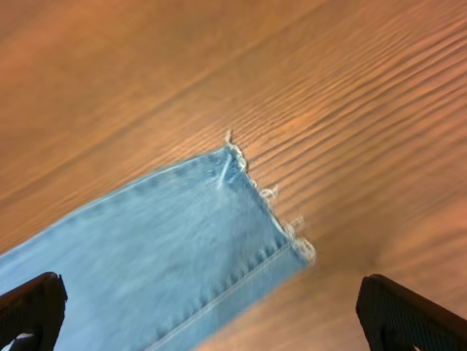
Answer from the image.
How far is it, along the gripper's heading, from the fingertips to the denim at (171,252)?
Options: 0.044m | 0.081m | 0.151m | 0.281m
0.151m
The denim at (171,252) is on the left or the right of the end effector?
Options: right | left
left
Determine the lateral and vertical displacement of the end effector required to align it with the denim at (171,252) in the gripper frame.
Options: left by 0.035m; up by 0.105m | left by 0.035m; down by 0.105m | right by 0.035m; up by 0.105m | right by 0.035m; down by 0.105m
left by 0.035m; down by 0.105m
